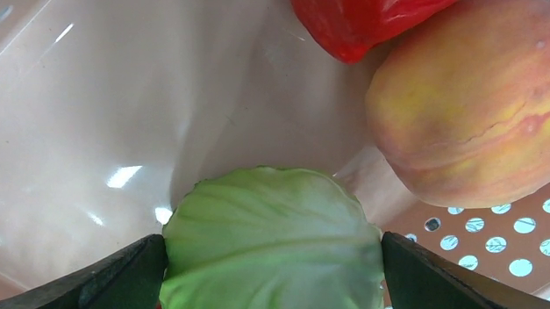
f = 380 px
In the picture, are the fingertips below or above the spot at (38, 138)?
Below
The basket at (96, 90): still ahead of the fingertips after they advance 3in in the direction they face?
No
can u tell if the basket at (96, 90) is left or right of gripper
Left
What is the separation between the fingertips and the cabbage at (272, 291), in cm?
Around 2.8cm
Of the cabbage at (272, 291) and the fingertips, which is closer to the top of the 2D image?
The fingertips
